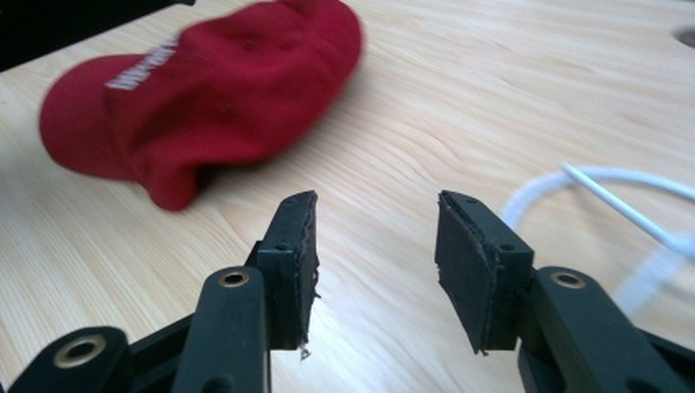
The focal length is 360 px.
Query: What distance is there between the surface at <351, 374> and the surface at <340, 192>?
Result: 10.5 cm
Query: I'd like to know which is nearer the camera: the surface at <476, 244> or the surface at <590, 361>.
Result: the surface at <590, 361>
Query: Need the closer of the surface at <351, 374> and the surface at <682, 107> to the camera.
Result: the surface at <351, 374>
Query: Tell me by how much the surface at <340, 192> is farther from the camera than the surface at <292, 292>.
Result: 14.7 cm
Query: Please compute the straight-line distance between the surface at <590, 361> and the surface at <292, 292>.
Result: 5.2 cm
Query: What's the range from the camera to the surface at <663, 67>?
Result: 28.7 cm
